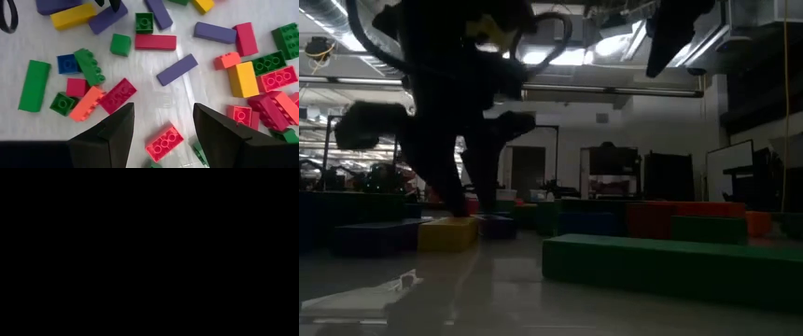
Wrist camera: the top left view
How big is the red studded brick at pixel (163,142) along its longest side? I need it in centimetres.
about 6.4 centimetres
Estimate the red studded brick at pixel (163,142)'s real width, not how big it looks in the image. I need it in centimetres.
about 3.6 centimetres
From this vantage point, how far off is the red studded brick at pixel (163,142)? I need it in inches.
about 10.4 inches
